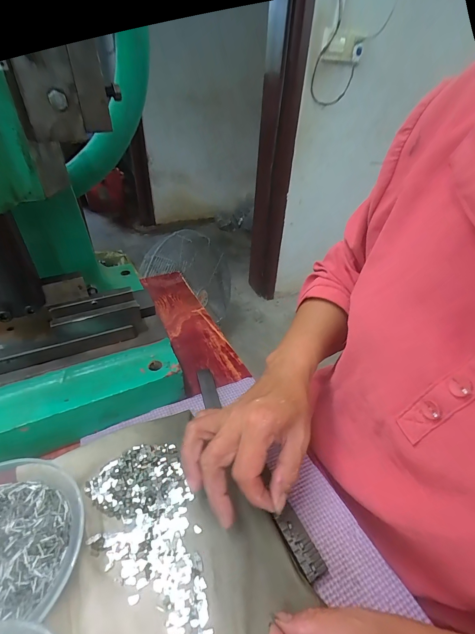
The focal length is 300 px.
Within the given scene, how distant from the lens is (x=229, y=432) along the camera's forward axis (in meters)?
0.246

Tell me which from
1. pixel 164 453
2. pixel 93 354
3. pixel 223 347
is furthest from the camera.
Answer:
pixel 223 347

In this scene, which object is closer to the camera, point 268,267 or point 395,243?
point 395,243

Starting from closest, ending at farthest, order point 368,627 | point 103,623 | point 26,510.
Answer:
point 368,627
point 103,623
point 26,510

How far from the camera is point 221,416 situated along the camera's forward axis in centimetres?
26.5

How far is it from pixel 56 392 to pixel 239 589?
9.30 inches

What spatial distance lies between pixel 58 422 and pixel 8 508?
75 mm

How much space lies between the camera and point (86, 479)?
0.918 ft

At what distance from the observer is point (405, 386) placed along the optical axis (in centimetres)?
21.5

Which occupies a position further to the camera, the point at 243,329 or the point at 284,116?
the point at 243,329

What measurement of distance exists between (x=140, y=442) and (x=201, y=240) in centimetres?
111.7

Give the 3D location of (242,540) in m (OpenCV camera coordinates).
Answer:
(0.004, 0.182, 0.250)

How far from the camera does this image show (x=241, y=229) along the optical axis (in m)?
2.661

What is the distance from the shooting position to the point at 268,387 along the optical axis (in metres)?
0.276

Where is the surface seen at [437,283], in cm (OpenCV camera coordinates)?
(13.0, -2.2, 19.9)

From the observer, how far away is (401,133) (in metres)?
0.257

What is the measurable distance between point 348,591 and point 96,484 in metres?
0.224

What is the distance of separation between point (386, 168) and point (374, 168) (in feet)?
4.941

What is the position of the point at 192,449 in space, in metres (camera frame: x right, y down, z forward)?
(-0.036, 0.107, 0.247)

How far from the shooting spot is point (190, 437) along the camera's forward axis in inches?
9.79

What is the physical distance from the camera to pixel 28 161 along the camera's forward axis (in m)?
0.251

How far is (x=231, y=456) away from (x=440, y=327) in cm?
17.6

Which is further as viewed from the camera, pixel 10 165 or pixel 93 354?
pixel 93 354
